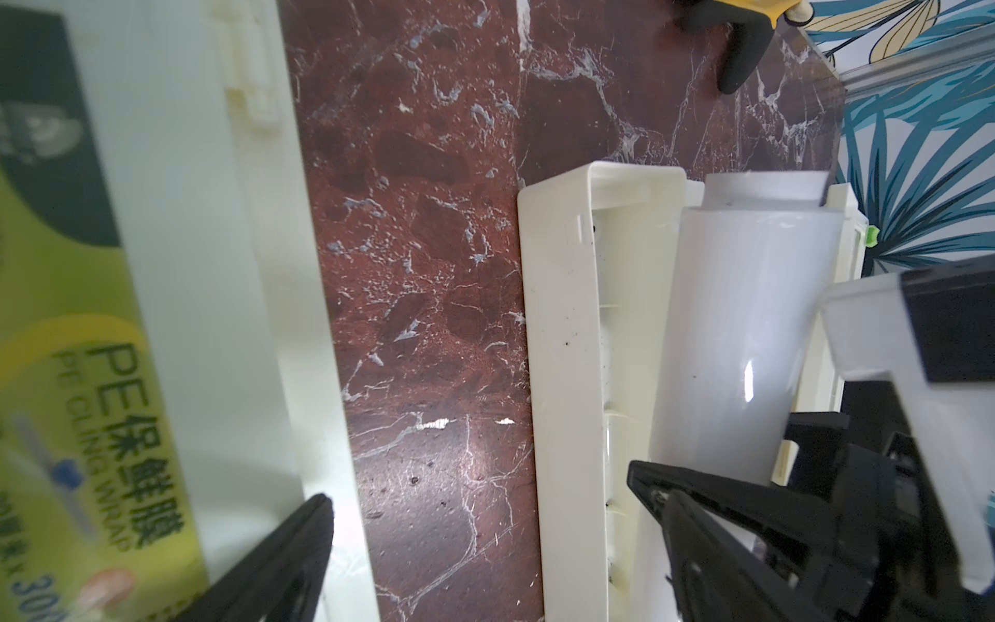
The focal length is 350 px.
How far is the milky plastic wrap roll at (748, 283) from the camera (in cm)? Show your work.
Real size ≈ 12.1 cm
Endpoints: (708, 472), (772, 172)
Size in the image = sqrt((772 - 708)^2 + (472 - 172)^2) = 307 px
Depth = focal length * real size / size in the image = 350 * 12.1 / 307 = 13.8 cm
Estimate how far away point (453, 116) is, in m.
0.200
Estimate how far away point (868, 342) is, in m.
0.118
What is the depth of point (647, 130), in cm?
29.6
